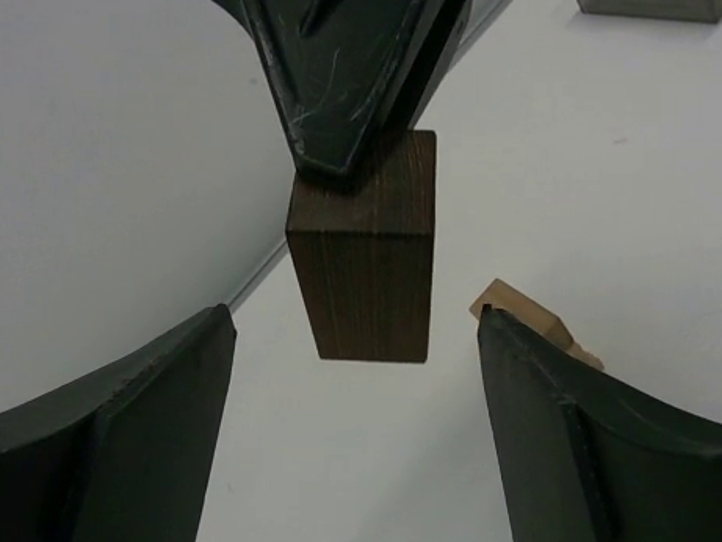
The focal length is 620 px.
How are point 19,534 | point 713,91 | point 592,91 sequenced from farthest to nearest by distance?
1. point 592,91
2. point 713,91
3. point 19,534

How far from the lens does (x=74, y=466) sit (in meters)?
0.08

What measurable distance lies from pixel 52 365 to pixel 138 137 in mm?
267

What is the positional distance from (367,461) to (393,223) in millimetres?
393

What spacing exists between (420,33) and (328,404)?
17.23 inches

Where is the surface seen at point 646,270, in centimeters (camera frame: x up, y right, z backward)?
(0.1, 20.6, -43.5)

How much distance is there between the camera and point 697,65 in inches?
20.25

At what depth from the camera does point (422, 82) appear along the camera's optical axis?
0.16 m

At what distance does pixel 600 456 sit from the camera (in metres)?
0.07

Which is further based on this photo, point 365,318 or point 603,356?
point 603,356

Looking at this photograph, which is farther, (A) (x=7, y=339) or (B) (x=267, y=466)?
(A) (x=7, y=339)

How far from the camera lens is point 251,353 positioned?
0.64 meters

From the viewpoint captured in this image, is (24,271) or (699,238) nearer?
(699,238)

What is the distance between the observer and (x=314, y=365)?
57.6 cm

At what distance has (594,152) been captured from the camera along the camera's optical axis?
0.53 m

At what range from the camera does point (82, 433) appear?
0.264 ft

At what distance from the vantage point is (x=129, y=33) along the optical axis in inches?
23.50

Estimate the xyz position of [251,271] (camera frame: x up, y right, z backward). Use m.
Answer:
(0.000, -0.136, -0.770)

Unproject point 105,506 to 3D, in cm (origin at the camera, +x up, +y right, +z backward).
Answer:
(-3.2, -3.5, -8.6)

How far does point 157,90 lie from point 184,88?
0.03 m

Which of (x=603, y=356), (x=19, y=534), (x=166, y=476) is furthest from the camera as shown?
(x=603, y=356)

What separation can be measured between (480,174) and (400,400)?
237 millimetres

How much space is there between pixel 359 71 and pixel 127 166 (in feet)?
1.89
